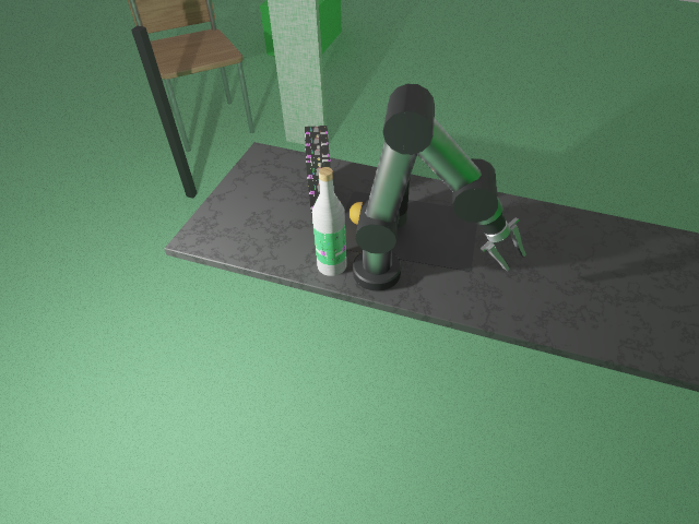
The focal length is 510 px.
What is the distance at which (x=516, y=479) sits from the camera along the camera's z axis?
1.65 meters

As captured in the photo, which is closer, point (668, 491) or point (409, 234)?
point (409, 234)

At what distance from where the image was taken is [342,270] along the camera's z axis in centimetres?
130.9

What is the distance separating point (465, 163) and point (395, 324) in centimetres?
117.0

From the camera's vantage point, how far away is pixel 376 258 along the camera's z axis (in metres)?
1.22

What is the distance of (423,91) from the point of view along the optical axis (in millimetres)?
963

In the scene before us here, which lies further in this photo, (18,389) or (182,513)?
(18,389)

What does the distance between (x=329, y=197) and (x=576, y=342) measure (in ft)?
2.16

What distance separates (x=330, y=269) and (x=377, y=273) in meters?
0.12

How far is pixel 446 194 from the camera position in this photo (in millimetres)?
1519

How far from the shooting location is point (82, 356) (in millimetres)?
2027

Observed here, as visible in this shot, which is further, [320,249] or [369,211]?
[320,249]

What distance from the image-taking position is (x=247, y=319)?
2.13 metres

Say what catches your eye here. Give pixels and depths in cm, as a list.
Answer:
- bottle [329,227]: 118.5 cm

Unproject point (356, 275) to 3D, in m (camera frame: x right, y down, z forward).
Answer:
(0.019, 0.034, 1.266)

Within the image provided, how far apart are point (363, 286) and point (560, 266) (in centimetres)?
52.6

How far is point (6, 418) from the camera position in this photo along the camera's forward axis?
186.1 centimetres

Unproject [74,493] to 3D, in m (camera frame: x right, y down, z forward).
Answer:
(-0.866, 0.735, 1.675)
